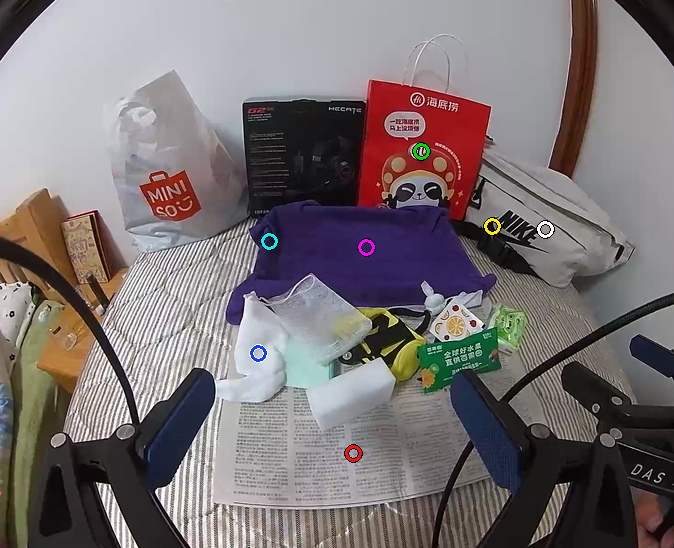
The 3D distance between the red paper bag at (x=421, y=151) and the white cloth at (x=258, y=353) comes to 43.2 cm.
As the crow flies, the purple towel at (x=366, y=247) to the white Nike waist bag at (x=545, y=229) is 34.7 cm.
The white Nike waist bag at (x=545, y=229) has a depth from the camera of 41.5 cm.
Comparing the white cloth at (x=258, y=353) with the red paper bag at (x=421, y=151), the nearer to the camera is the white cloth.
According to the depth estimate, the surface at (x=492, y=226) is 50.1 cm from the camera.
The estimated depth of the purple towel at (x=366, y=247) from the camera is 48.2 cm.
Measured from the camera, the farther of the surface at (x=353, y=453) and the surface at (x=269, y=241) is the surface at (x=269, y=241).
